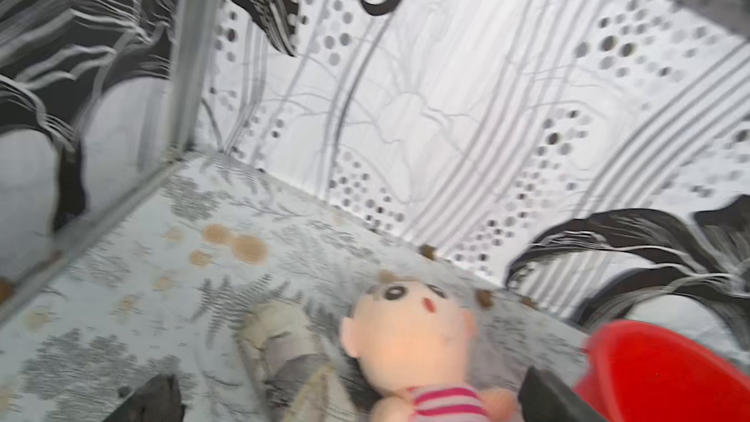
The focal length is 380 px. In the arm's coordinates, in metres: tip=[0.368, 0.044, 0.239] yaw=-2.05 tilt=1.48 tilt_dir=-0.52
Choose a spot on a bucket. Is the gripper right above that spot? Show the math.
Bucket: at (707, 405)
Where the gripper would land: below the image
Gap right in the image ≈ 0.370 m
Gap up in the image ≈ 0.114 m
Image right, in the arm's axes = (cos(yaw), sin(yaw)) = (cos(-2.05), sin(-2.05)) = (-0.461, -0.887)
Image up, in the arm's axes = (-sin(yaw), cos(yaw)) = (0.887, -0.461)
Move = gap right · image right + gap up · image up = 0.370 · (-0.461, -0.887) + 0.114 · (0.887, -0.461) = (-0.069, -0.381) m
Target = tip + move = (0.368, 0.044) + (-0.069, -0.381) = (0.299, -0.337) m
Distance to move = √((-0.069)² + (-0.381)²) = 0.387 m
Lined up (within 0.02 m)? 0.387 ≥ 0.02, so no
